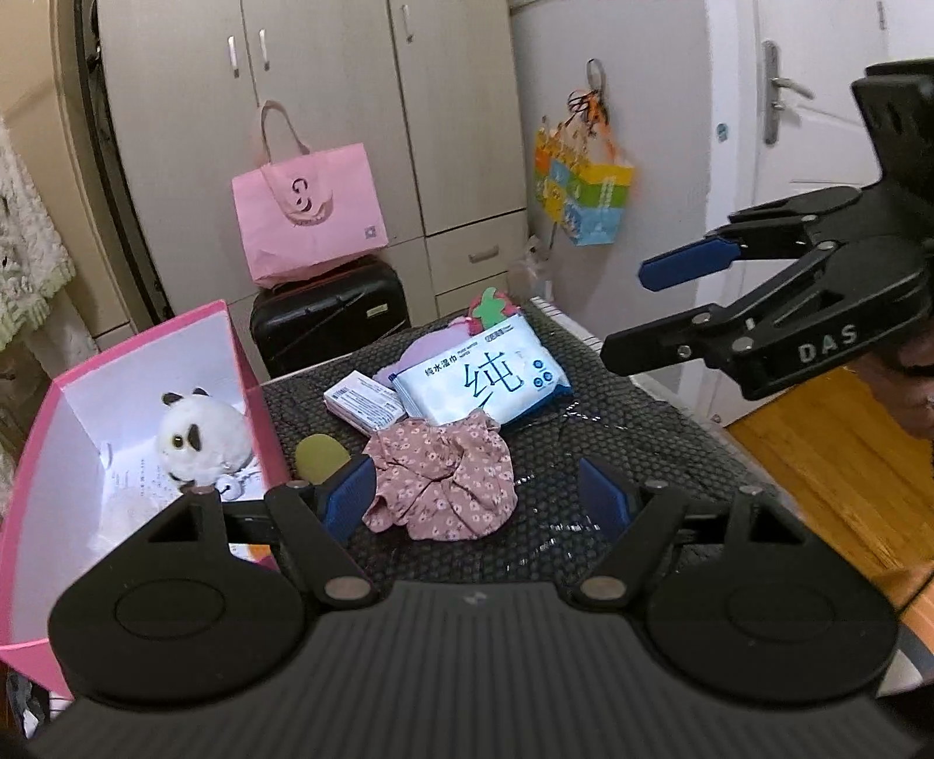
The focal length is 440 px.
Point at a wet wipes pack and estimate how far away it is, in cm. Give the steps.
Position in the image: (504, 372)
Edges: (416, 417), (547, 351)
Size in pixels = sqrt((547 - 416)^2 + (417 - 351)^2) = 147 px
Actual size ≈ 11.8 cm
Depth = focal length * actual size / size in pixels = 440 * 11.8 / 147 = 35.3 cm
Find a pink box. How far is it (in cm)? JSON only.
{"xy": [102, 412], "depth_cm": 30.7}
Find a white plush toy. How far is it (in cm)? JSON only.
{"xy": [205, 441], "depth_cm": 28.0}
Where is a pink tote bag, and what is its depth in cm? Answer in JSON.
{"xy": [309, 214], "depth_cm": 86.7}
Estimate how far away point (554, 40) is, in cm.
87.4
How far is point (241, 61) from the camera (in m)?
0.705
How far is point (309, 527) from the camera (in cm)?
7.9
